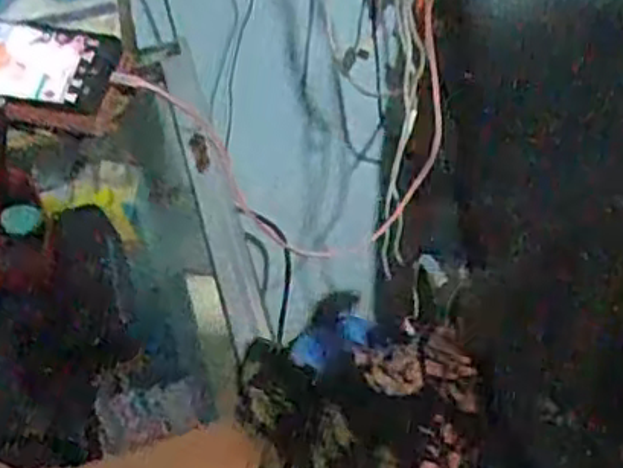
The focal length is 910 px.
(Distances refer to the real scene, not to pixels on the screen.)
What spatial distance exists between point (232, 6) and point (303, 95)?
5.92 inches

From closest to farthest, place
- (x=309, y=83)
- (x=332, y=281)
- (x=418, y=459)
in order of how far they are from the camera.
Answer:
1. (x=418, y=459)
2. (x=309, y=83)
3. (x=332, y=281)

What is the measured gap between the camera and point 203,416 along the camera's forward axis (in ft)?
2.379

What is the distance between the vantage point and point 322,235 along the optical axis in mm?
1270

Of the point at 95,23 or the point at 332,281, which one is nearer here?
the point at 95,23

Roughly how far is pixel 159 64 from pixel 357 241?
0.538 meters

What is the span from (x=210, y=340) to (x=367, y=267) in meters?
0.549

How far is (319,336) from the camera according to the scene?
140.7 cm

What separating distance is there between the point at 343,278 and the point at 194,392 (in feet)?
2.058

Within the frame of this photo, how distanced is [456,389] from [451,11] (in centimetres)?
66.3

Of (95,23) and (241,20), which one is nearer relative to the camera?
(95,23)

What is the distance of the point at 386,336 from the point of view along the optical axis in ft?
4.612

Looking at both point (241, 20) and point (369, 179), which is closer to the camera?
point (241, 20)

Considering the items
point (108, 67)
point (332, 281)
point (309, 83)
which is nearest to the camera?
point (108, 67)

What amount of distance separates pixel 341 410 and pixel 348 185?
0.815 metres

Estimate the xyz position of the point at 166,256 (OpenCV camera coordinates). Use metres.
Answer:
(-0.130, 0.021, 0.818)

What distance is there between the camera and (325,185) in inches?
46.83

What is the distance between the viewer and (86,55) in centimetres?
70.4

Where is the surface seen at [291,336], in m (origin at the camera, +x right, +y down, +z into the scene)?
(-0.030, 0.156, 1.383)

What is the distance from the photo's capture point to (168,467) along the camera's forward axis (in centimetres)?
69.0

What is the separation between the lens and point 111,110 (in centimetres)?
74.7

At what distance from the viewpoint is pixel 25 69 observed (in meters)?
0.702

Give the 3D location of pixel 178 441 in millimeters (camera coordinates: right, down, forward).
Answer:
(-103, 161, 702)
